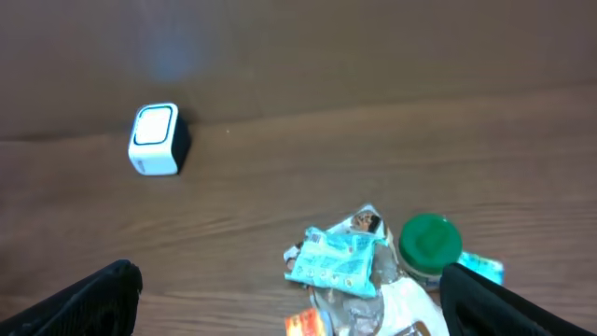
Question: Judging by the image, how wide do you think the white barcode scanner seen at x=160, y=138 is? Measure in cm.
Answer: approx. 10.8 centimetres

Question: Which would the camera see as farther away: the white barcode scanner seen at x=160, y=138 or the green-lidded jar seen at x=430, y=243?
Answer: the white barcode scanner

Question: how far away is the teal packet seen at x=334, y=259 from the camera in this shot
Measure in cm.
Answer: approx. 37.4 centimetres

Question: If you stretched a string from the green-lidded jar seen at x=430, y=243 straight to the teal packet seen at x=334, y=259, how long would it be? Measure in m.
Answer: approx. 0.113 metres

